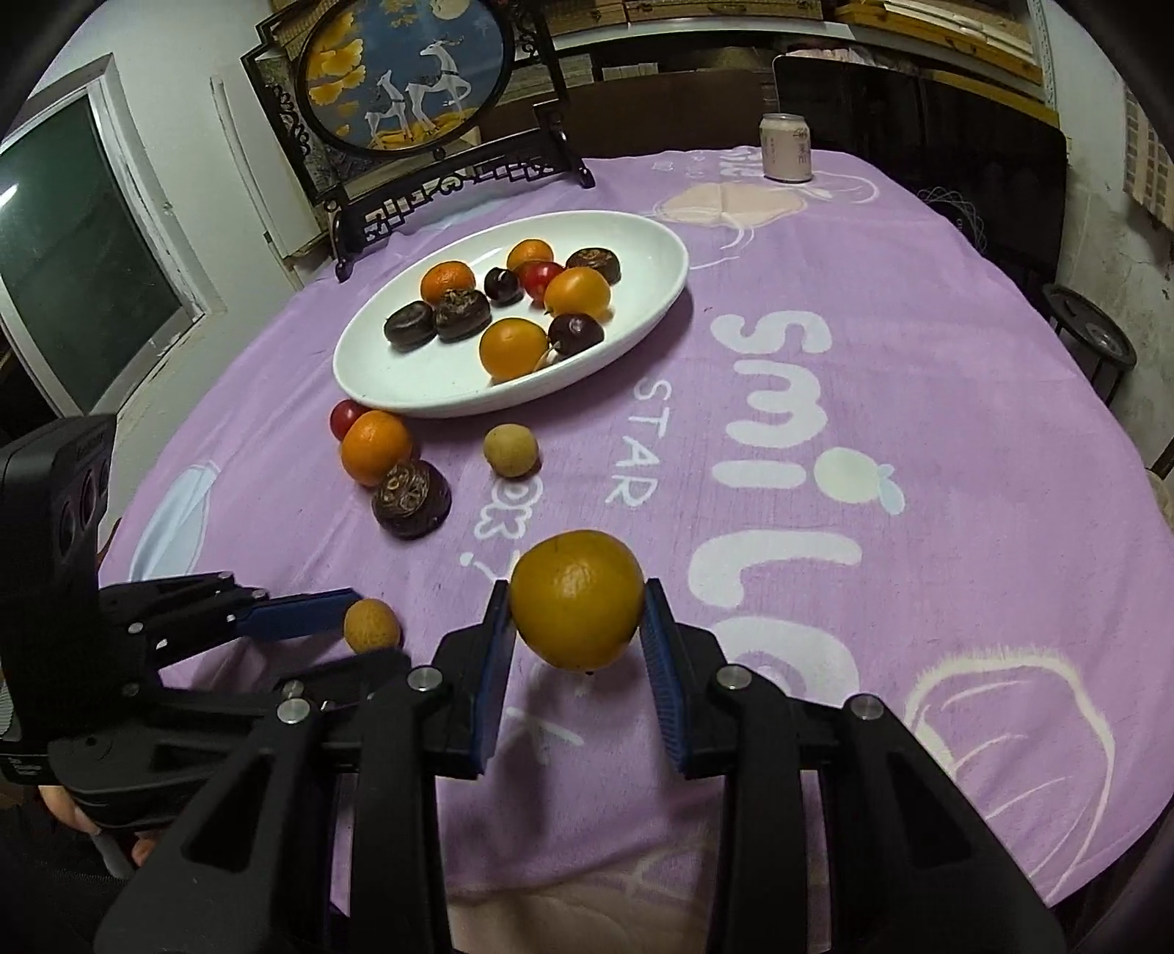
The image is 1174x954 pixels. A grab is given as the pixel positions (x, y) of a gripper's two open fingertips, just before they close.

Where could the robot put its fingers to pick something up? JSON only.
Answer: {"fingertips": [[358, 520], [474, 484]]}

